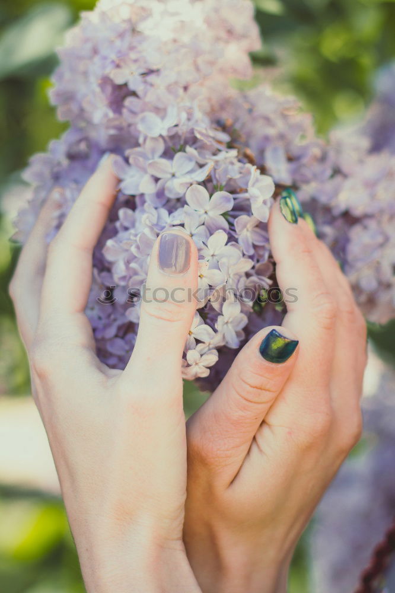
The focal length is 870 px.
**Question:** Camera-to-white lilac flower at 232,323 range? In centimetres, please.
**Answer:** 31.4 cm

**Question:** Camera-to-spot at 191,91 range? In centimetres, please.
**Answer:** 32.9 cm

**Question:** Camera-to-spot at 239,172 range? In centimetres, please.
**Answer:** 31.5 cm

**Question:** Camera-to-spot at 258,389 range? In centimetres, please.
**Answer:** 31.1 cm

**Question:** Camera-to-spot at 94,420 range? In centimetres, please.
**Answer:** 30.2 cm

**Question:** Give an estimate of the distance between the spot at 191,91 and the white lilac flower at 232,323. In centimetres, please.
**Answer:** 9.0 cm

